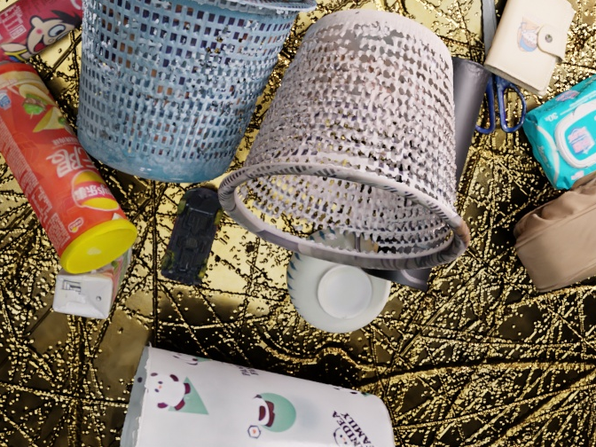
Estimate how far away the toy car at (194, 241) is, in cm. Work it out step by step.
Opposite edges: (208, 185), (178, 282)
True size across the view ≈ 10.9 cm
Apparent size = √((208 − 178)² + (282 − 185)²) = 102 px
Focal length ≈ 810 px
Depth = focal length × true size ÷ apparent size = 810 × 10.9 ÷ 102 = 86.6 cm
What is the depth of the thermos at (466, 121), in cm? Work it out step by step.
Opposite edges: (482, 68), (395, 283)
True size across the view ≈ 24.5 cm
Apparent size = √((482 − 395)² + (283 − 68)²) = 232 px
Depth = focal length × true size ÷ apparent size = 810 × 24.5 ÷ 232 = 85.5 cm
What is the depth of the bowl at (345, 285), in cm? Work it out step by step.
Opposite edges: (313, 233), (381, 312)
True size across the view ≈ 11.3 cm
Apparent size = √((381 − 313)² + (312 − 233)²) = 104 px
Depth = focal length × true size ÷ apparent size = 810 × 11.3 ÷ 104 = 88.0 cm
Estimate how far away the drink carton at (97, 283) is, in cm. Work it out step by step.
Opposite edges: (55, 278), (123, 278)
True size across the view ≈ 6.8 cm
Apparent size = 123 − 55 = 68 px
Depth = focal length × true size ÷ apparent size = 810 × 6.8 ÷ 68 = 81.0 cm
